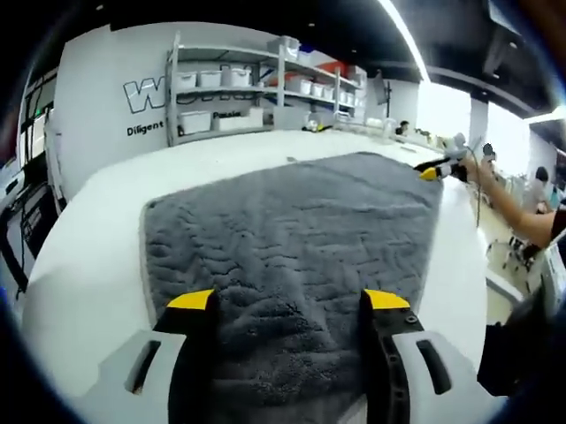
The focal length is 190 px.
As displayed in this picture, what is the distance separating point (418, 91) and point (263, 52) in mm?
4880

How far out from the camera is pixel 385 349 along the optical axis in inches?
2.37

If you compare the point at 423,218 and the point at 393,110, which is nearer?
the point at 423,218

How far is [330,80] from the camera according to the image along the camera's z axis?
339.5cm

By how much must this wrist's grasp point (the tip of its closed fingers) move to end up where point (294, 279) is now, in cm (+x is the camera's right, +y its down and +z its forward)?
(0.8, 0.2, 1.3)

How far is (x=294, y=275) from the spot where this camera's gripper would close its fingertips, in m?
0.019

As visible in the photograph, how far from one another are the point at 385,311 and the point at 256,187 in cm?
25.0

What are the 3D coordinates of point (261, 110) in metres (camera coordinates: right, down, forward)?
(-0.384, -1.491, 2.484)

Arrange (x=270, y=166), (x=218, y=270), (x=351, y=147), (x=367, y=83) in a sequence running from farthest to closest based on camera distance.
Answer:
(x=367, y=83)
(x=351, y=147)
(x=270, y=166)
(x=218, y=270)

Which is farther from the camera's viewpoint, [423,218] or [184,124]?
[184,124]

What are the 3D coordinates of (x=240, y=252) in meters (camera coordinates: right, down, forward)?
(-0.041, 0.036, 0.161)

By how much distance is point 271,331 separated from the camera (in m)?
0.098

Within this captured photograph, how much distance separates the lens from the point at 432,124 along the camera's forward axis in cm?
378.9

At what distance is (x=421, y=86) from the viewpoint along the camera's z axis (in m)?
3.556

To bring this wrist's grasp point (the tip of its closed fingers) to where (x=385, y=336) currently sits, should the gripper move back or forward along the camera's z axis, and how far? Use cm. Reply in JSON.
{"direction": "back", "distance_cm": 5.9}

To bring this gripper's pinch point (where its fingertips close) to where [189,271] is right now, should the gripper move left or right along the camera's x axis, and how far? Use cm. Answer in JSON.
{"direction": "left", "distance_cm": 7.8}

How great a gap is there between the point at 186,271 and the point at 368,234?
0.183 m

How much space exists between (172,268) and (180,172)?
33.2 cm

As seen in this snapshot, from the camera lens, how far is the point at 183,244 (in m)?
0.163

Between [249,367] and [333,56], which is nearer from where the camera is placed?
[249,367]

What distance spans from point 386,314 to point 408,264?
92 mm

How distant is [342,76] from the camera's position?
397.7 cm

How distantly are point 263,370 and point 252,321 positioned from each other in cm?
3.7

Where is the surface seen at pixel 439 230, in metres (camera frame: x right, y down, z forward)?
(0.224, 0.029, 0.209)

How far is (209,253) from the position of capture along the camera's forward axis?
6.17 inches

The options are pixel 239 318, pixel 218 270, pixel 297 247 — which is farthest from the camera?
pixel 297 247

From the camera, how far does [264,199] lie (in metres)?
0.258
